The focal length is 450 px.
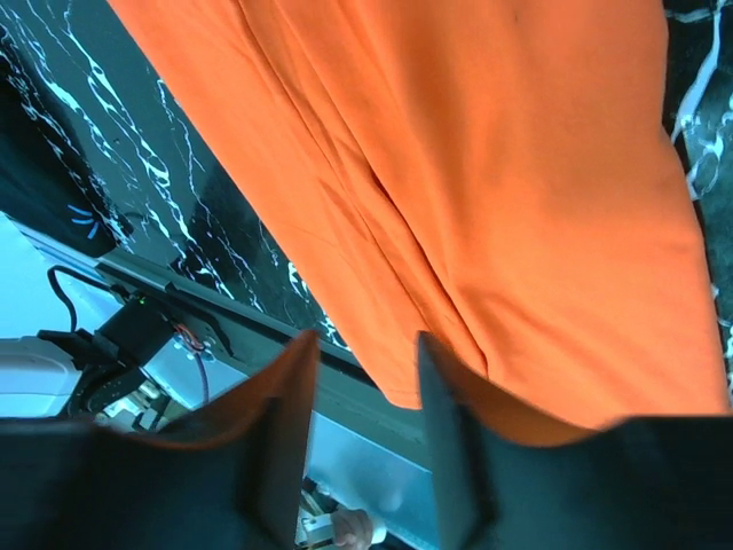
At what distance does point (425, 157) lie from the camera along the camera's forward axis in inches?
6.45

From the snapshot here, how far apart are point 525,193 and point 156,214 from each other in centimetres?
30.1

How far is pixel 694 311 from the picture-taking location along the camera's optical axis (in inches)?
6.38

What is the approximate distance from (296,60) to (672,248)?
0.147 metres

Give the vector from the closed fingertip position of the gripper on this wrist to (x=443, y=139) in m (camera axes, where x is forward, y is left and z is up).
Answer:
(0.009, -0.027, 0.069)

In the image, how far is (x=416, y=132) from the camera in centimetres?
15.8

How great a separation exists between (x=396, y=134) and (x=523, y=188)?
2.03 inches

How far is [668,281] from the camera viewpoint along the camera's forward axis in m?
0.159

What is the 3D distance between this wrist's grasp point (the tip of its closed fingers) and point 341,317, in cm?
14.8

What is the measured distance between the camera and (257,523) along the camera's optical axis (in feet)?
0.239

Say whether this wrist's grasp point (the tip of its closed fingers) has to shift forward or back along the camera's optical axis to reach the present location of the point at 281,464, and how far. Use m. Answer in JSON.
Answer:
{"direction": "back", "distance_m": 0.058}

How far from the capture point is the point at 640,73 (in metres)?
0.119

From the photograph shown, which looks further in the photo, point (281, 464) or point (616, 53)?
point (616, 53)

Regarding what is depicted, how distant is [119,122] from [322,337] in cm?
20.4

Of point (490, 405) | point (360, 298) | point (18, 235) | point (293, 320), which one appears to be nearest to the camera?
point (490, 405)

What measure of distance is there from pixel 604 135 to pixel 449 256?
0.078 metres

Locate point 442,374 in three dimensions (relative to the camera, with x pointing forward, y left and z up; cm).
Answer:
(10.2, -1.6, -2.1)

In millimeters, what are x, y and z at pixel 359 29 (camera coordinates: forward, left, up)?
(149, 4, 84)

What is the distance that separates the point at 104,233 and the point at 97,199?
0.046 meters

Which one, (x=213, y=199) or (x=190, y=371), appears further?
(x=190, y=371)

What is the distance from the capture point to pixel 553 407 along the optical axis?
24.9 cm

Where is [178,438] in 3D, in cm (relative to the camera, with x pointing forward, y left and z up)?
(6.1, 2.6, -2.2)

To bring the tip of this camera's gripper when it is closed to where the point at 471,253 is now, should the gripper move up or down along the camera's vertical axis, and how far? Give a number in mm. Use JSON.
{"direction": "up", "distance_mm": 31}

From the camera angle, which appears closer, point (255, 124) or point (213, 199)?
point (255, 124)

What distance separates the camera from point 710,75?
11.5 cm

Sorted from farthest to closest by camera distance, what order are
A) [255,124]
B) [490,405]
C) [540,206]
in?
[255,124] → [540,206] → [490,405]

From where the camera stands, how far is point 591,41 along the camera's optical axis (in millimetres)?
119
